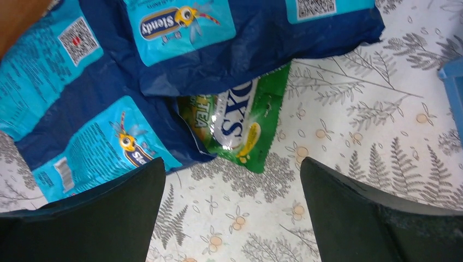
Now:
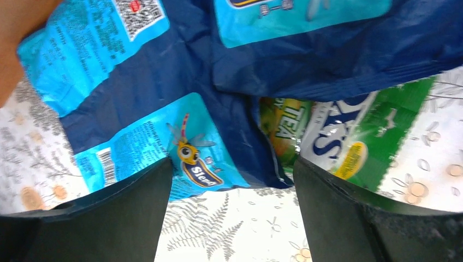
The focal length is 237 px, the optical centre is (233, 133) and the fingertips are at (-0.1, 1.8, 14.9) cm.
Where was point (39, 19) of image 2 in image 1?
out of view
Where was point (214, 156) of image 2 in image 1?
[147, 141]
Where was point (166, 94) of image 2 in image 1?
[106, 100]
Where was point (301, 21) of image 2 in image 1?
[188, 44]
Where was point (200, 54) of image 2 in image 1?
[128, 69]
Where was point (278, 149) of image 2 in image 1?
[199, 136]
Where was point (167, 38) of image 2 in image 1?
[102, 61]
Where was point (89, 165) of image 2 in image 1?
[47, 178]
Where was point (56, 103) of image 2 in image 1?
[12, 129]
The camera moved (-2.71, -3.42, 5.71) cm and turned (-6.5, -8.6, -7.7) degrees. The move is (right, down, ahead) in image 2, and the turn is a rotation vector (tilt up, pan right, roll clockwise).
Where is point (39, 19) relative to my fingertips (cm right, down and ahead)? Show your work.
Match in image 1: out of view, so can't triangulate
Estimated depth ≈ 19.7 cm
Right of the camera ≈ -16.4 cm
Down from the camera ≈ -9.6 cm
Offset = (right, down, depth) - fingertips = (-16.4, -9.6, 19.7) - (-0.1, 1.8, 14.9) = (-16.3, -11.4, 4.8) cm
Between the fingers? no
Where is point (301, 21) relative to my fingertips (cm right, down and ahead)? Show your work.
Match in image 1: (188, 44)
Lens distortion: small
With the camera's turn undone = (188, 44) rotated by (6.5, 8.6, 7.7) degrees = (237, 10)
Disparity in x = 237 - 301 = -64 px
Pixels from centre = 237 - 233 = 4 px
Depth = (focal length * move right - pixels from centre * move ahead) / disparity = (237 * (-2.71) - 4 * 5.71) / (-64) = (-642.27 - 22.84) / (-64) = -665.11 / (-64) = 10.4 cm
Right of the camera = (x - centre x) * depth / focal length = (301 - 233) * 10.4 / 237 = 3.0 cm
Down from the camera = (y - centre y) * depth / focal length = (21 - 133) * 10.4 / 237 = -4.9 cm
Offset = (right, down, depth) - fingertips = (3.0, -4.9, 10.4) - (-0.1, 1.8, 14.9) = (3.1, -6.7, -4.5) cm
Between the fingers? no
